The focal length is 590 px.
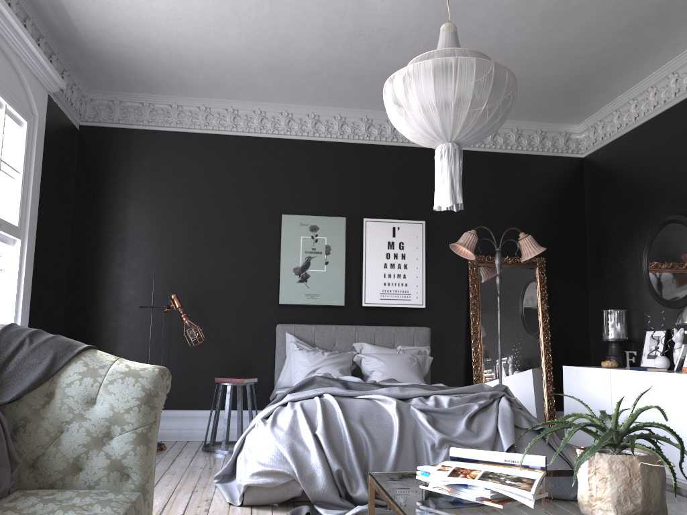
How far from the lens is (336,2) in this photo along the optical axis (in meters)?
4.97

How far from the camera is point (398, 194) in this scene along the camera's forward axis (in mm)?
7249

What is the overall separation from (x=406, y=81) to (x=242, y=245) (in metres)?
4.00

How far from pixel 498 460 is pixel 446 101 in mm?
1975

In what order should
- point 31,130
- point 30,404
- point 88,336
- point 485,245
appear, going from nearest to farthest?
point 30,404, point 31,130, point 88,336, point 485,245

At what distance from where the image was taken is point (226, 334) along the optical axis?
6752 millimetres

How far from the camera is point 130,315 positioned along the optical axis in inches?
261

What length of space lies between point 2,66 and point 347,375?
413cm

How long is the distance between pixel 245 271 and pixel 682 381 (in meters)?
4.47

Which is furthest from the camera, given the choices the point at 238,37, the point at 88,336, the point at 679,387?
the point at 88,336

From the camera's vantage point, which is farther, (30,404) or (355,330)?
(355,330)

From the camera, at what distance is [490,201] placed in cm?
741

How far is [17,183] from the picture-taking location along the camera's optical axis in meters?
4.98

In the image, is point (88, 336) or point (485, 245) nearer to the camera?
point (88, 336)

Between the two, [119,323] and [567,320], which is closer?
[119,323]

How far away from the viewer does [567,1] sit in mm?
4904

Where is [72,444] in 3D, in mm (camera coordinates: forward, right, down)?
(2572, -1173, 756)

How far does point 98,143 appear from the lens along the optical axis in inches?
269

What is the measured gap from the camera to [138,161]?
270 inches

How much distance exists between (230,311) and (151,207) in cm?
149

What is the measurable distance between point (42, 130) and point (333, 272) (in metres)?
3.31

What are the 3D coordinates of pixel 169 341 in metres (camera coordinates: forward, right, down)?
(6.65, -1.95, 0.81)

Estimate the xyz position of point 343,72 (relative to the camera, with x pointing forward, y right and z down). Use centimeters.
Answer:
(625, 0, -207)
